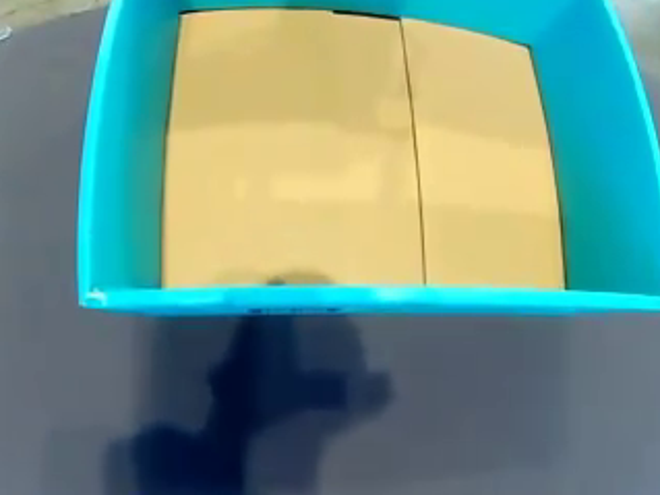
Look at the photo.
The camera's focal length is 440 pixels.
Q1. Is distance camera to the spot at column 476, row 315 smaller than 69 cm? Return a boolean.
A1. true

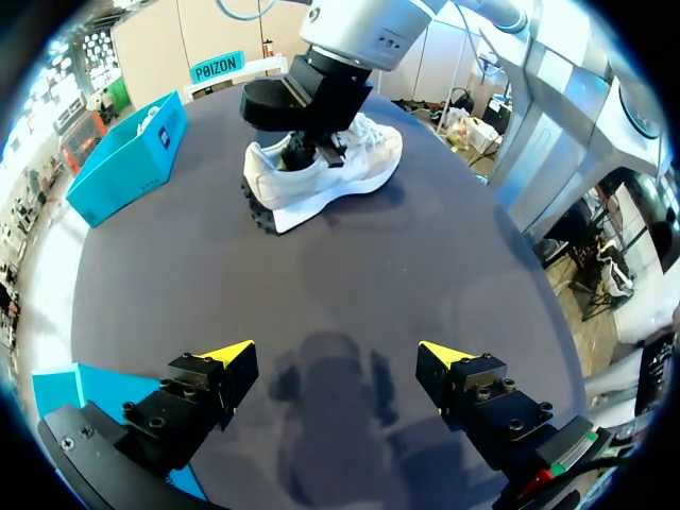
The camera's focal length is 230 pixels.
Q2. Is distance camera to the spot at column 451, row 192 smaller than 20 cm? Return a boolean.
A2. false

